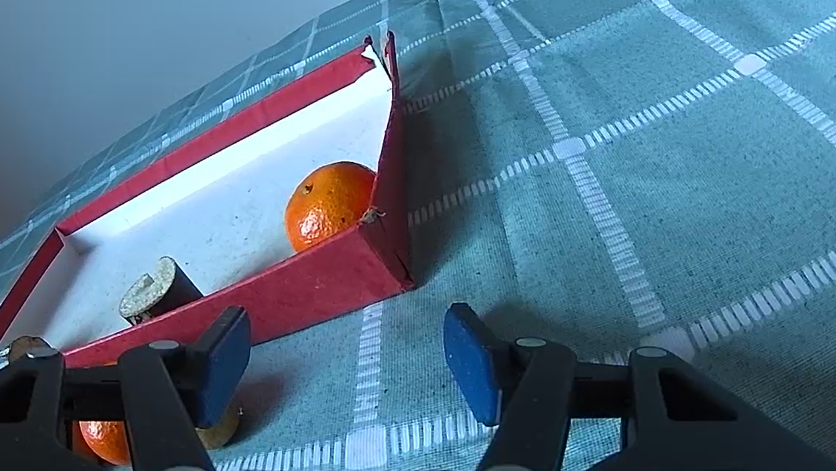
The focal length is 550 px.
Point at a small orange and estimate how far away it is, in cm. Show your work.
Location: (330, 202)
Edge pixels: (284, 222), (374, 177)
Size in pixels = √((374 - 284)² + (222 - 177)²) = 101 px
Physical size ≈ 4.0 cm
Depth = focal length × physical size / size in pixels = 550 × 4.0 / 101 = 21.8 cm
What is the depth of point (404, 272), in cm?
19.3
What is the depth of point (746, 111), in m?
0.16
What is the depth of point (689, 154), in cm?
16.6
